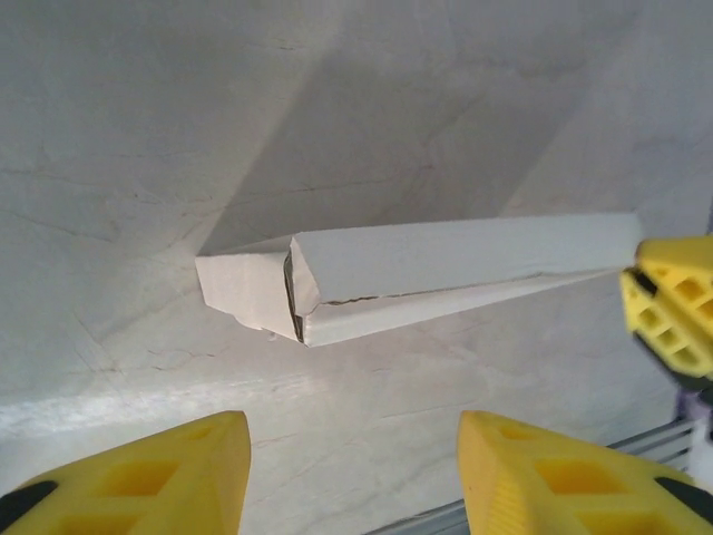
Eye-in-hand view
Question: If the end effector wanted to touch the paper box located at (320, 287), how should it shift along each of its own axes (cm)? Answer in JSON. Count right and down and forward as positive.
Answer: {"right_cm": -0.9, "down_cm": -1.3, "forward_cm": 4.3}

